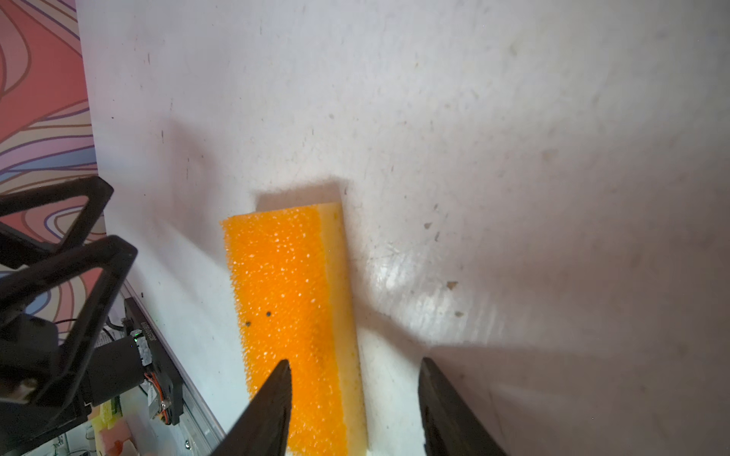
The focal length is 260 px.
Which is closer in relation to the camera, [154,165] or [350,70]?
[350,70]

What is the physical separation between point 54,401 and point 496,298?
20.0cm

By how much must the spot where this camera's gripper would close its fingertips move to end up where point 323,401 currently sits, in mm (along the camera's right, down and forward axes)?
(-10, 19, 14)

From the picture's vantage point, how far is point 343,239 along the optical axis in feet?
0.366

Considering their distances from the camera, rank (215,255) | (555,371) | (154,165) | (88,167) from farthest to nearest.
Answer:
(88,167)
(154,165)
(215,255)
(555,371)

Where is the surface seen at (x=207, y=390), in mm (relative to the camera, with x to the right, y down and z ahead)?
(-139, 150, 251)

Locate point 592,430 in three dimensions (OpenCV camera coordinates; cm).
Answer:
(6.6, 5.1, 6.9)

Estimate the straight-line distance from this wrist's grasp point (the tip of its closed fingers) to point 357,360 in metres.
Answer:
0.024

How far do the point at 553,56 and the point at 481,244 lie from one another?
4.8 cm

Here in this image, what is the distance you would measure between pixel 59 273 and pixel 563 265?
0.641 feet

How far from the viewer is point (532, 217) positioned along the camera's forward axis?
2.75 inches

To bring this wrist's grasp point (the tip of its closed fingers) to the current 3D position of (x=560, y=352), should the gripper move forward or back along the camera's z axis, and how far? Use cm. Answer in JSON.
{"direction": "back", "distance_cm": 2.4}

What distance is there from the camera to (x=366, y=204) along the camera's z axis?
0.103 metres

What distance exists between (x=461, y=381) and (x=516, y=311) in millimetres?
32

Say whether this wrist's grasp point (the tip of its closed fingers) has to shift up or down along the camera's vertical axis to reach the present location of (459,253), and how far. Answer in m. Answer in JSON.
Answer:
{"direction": "up", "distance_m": 0.043}

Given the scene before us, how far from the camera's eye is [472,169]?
0.253 feet

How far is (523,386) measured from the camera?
7.8cm

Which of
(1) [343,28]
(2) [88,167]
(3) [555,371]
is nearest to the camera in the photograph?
(3) [555,371]

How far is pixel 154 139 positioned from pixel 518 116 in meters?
0.296

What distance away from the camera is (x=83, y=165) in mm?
475

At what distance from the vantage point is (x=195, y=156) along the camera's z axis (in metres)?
0.194

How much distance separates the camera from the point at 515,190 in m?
0.071

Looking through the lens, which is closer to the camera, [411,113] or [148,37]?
[411,113]

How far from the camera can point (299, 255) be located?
0.105 metres

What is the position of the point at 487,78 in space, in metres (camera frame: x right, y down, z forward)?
(0.039, -0.039, 0.071)

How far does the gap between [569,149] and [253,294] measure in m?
0.132

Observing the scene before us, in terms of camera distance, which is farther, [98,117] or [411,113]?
[98,117]
